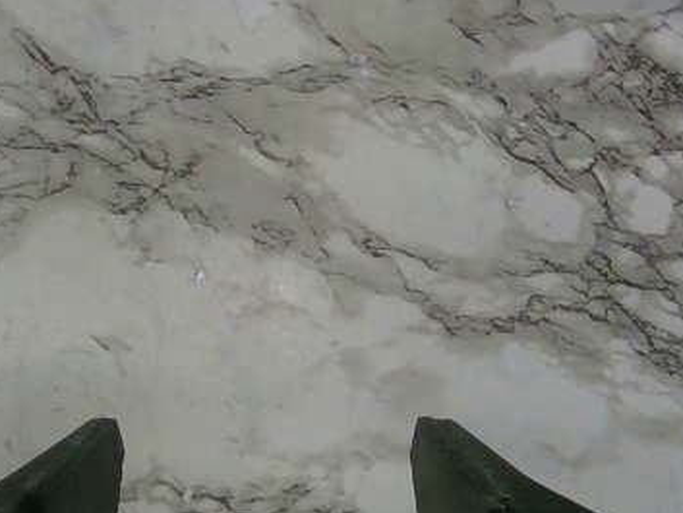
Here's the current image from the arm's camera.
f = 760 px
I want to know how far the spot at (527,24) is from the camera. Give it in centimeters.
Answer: It's 31.9 cm away.
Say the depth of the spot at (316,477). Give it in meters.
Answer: Maybe 0.276 m.
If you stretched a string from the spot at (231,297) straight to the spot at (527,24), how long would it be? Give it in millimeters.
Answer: 162 mm or so.
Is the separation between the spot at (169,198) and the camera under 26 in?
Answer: yes
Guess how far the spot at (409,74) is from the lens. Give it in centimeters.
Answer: Its depth is about 30.4 cm.
